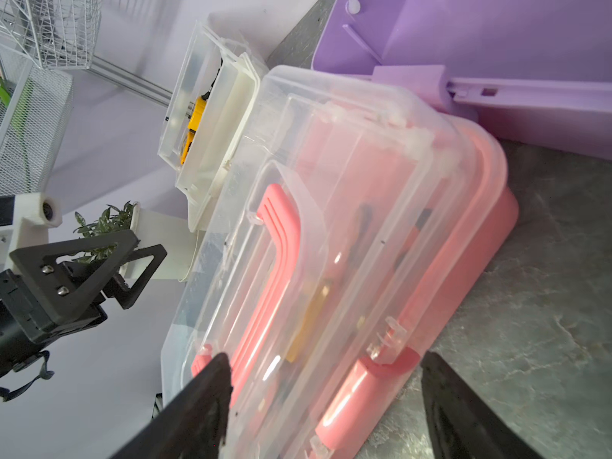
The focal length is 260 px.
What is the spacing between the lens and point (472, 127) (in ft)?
0.343

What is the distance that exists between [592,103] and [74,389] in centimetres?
82.1

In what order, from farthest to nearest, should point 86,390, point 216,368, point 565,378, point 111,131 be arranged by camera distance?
point 111,131 → point 86,390 → point 565,378 → point 216,368

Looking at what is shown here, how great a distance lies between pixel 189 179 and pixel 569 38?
50.8cm

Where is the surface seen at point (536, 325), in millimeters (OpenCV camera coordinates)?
(129, 50, 136)

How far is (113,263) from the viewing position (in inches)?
9.23

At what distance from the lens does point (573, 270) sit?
0.417 ft

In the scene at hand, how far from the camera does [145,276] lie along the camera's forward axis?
0.327 metres

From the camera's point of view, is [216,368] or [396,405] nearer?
[216,368]

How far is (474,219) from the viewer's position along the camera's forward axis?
106 millimetres

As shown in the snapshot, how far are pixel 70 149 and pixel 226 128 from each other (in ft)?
1.370

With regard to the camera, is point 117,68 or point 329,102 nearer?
point 329,102

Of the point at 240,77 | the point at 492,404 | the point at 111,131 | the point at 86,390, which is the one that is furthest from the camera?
the point at 111,131

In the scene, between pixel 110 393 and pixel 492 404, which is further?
pixel 110 393

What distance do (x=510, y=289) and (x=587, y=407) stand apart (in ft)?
0.188

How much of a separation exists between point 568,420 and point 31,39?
797mm

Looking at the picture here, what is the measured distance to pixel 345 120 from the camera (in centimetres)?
12.2

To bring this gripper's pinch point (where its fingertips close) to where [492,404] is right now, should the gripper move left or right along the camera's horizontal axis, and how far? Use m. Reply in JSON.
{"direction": "right", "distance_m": 0.102}

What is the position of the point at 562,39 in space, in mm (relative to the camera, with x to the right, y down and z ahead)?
(158, -109, 145)

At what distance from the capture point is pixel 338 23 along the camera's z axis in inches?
8.83

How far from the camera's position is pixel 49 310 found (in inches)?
8.21

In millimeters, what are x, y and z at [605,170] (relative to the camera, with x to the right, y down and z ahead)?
(157, -29, 123)

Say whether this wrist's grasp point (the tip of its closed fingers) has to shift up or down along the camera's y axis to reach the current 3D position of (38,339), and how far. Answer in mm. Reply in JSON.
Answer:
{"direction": "down", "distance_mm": 31}

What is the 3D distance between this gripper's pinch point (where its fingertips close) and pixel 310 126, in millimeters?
112

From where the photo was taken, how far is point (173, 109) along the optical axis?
49.6cm

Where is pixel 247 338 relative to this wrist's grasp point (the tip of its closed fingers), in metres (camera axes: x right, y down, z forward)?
(-0.038, 0.006, 0.047)

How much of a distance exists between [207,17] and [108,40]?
271 mm
